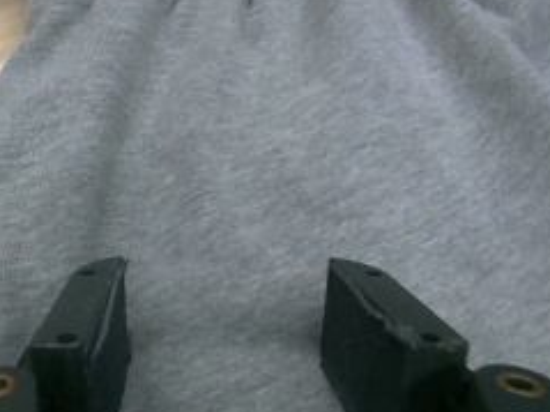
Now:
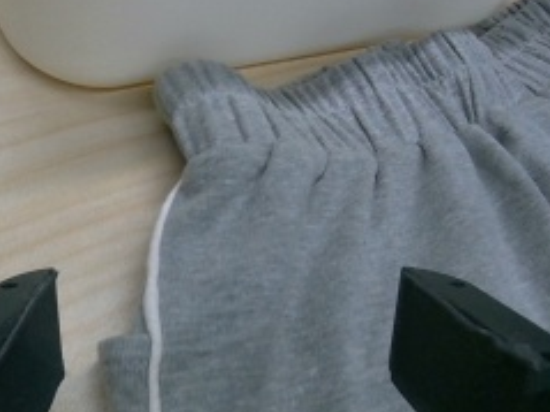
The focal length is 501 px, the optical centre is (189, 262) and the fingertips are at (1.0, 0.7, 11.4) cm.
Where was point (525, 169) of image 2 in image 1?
out of view
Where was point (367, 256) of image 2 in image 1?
[241, 73]
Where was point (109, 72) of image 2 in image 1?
out of view
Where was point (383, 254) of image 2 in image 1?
[262, 70]
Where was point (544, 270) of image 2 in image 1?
[454, 53]
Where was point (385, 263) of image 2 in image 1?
[264, 77]
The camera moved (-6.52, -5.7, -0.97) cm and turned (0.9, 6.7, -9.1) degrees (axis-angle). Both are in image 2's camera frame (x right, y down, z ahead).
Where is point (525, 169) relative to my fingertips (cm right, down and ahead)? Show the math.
Same point in image 1: out of view, so can't triangulate
Depth by eye ≈ 18.2 cm
Right of the camera ≈ 12.4 cm
Down from the camera ≈ -3.4 cm
From the fingertips = (right, down, depth) - fingertips = (12.4, -3.4, 18.2) - (1.0, 0.7, 11.4) = (11.4, -4.1, 6.8) cm
If I closed now, would that point be between the fingertips? no
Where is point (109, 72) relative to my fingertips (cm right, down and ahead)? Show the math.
Same point in image 1: out of view, so can't triangulate
Depth by eye ≈ 16.8 cm
Right of the camera = (x - centre x) × depth / focal length = (109 - 189) × 16.8 / 501 = -2.7 cm
Down from the camera = (y - centre y) × depth / focal length = (72 - 262) × 16.8 / 501 = -6.4 cm
From the fingertips = (right, down, depth) - fingertips = (-2.7, -6.4, 16.8) - (1.0, 0.7, 11.4) = (-3.7, -7.1, 5.4) cm
If I closed now, would that point be between the fingertips? no
